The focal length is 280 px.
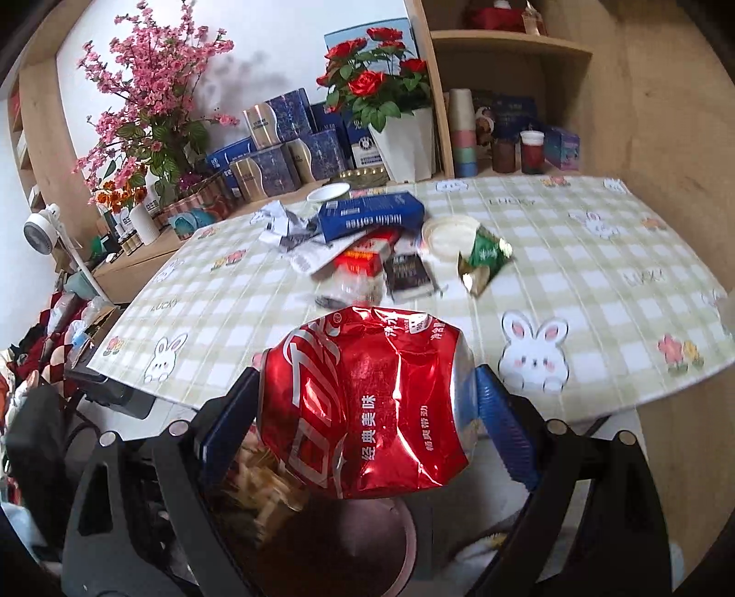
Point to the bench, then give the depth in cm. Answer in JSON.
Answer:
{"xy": [596, 284], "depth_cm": 27.1}

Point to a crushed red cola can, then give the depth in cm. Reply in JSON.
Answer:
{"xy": [365, 408], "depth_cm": 10.7}

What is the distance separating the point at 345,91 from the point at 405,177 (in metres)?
0.271

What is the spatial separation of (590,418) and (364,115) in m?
0.643

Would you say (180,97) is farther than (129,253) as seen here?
No

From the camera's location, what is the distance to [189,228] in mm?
828

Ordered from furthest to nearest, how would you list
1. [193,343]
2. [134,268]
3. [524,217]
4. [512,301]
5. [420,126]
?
1. [134,268]
2. [420,126]
3. [524,217]
4. [193,343]
5. [512,301]

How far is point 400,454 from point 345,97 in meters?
0.688

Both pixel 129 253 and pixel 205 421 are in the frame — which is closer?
pixel 205 421

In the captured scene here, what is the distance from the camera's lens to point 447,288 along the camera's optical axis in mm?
328

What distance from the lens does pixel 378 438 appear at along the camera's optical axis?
10.0cm

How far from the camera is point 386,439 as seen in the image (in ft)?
0.326

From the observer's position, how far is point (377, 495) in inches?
3.68

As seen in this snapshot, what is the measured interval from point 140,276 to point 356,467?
1434mm

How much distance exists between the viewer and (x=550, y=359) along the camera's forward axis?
0.729 feet

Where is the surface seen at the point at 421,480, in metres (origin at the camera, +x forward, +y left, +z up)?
(0.090, -0.020, -0.071)

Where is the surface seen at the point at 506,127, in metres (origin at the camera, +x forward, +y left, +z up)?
(0.728, -0.449, 0.543)

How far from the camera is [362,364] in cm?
11.8

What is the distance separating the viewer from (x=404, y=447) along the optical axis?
96 millimetres
